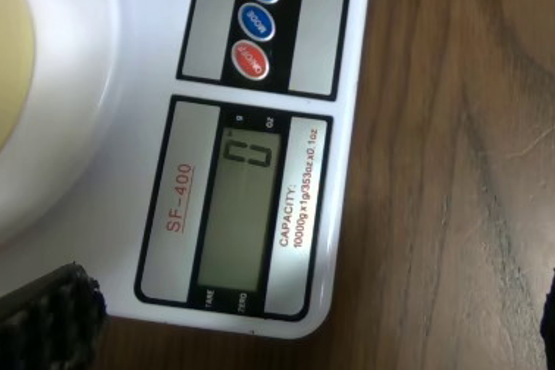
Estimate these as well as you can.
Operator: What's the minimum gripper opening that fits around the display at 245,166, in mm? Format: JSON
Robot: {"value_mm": 20}
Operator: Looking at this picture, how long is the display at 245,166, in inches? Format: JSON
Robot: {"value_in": 2.0}
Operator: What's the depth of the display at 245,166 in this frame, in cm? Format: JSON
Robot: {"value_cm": 16.1}
